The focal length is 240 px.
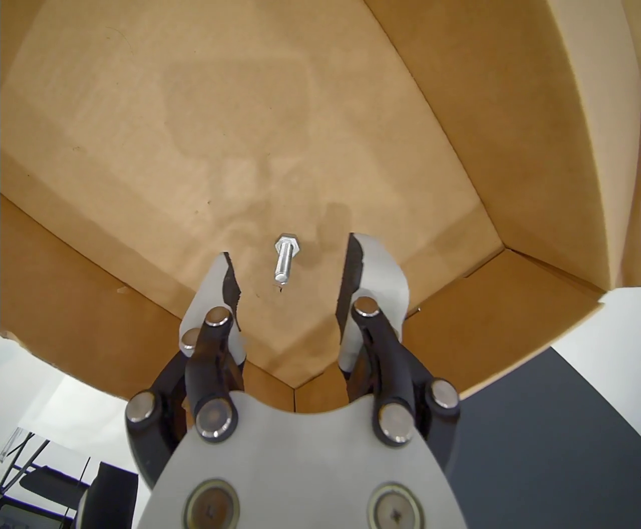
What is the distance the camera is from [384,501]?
0.04 m

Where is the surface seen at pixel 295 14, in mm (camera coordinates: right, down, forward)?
(-6, -106, 102)

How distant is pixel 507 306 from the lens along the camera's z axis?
5.52 inches

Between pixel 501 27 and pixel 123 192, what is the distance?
0.587 ft

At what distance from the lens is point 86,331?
0.12 meters

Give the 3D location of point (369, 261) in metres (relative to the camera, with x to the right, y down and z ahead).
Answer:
(0.025, 0.003, 0.101)

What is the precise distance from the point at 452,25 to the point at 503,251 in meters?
0.14

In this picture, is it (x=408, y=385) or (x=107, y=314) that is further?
(x=107, y=314)

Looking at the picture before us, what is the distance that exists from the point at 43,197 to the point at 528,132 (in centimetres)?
24.0

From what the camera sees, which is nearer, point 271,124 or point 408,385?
point 408,385

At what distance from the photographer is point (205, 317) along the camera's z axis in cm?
8.7

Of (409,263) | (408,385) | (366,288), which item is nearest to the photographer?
(408,385)

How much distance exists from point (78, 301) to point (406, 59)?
0.21 m

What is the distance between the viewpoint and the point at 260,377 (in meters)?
0.19

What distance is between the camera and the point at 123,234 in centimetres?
14.2

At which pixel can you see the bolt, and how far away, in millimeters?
[284, 266], 137 millimeters

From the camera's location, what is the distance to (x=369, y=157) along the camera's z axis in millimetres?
132

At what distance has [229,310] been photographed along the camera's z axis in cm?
9.0
